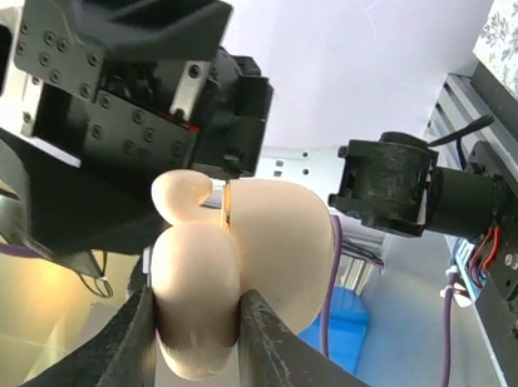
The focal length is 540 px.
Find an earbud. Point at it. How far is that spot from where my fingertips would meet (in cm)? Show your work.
Where the fingertips would meet: pixel (197, 298), depth ~ 14.9 cm
Earbud: pixel (181, 190), depth ~ 14.4 cm
Ahead = object depth - fingertip depth = 14.4 - 14.9 = -0.5 cm
Right of the fingertips ~ -0.4 cm
Down from the fingertips ~ -2.9 cm
Distance = sqrt(ahead**2 + right**2 + down**2) = sqrt((-0.5)**2 + (-0.4)**2 + (-2.9)**2) = 3.0 cm
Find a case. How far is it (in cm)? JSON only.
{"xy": [285, 238], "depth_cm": 14.2}
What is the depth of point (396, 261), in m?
0.79
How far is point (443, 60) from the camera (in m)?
0.74
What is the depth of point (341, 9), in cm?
72.1
